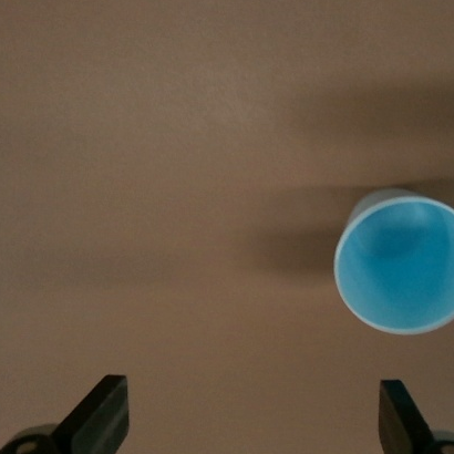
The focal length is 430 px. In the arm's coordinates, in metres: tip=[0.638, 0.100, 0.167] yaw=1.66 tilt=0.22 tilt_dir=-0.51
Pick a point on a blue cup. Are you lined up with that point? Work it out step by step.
Blue cup: at (409, 265)
Going straight down, the gripper lands at: (294, 263)
Gap right in the picture ≈ 0.080 m
Gap up in the picture ≈ 0.006 m
Picture right, in the arm's axes = (cos(yaw), sin(yaw)) = (cos(1.66), sin(1.66)) = (-0.089, 0.996)
Picture up, in the arm's axes = (-sin(yaw), cos(yaw)) = (-0.996, -0.089)
Move = gap right × picture right + gap up × picture up = 0.080 × (-0.089, 0.996) + 0.006 × (-0.996, -0.089) = (-0.013, 0.079) m
New position = tip + move = (0.638, 0.100) + (-0.013, 0.079) = (0.625, 0.179) m
Distance to move = √((-0.013)² + 0.079²) = 0.080 m
Lined up (within 0.02 m)? 0.080 ≥ 0.02, so no
